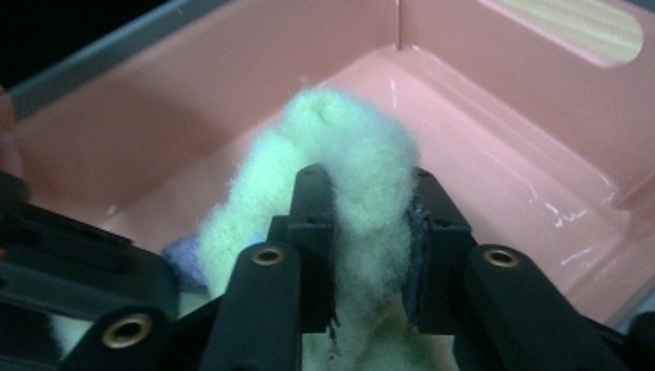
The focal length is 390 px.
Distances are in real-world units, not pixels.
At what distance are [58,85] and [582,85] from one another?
228mm

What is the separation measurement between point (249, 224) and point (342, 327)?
0.031 metres

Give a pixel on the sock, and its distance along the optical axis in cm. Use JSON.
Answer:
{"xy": [339, 135], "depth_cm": 8.8}

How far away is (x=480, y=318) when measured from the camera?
0.207ft

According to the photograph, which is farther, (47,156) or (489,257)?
(47,156)

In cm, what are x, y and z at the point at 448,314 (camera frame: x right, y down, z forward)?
(2.4, 2.6, 7.8)

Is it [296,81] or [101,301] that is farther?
[296,81]

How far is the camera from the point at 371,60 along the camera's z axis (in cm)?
25.1

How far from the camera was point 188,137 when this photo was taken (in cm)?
21.5

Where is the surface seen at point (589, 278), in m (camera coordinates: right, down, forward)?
(0.114, 0.040, 0.169)

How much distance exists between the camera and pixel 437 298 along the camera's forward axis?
78 mm

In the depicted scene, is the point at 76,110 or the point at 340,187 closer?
the point at 340,187

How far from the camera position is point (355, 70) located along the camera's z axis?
24.9cm

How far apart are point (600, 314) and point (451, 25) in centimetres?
15.9

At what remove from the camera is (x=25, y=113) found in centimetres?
16.0

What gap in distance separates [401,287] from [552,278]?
119 millimetres

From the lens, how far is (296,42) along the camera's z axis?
21.6 centimetres

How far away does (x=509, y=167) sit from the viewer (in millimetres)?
200
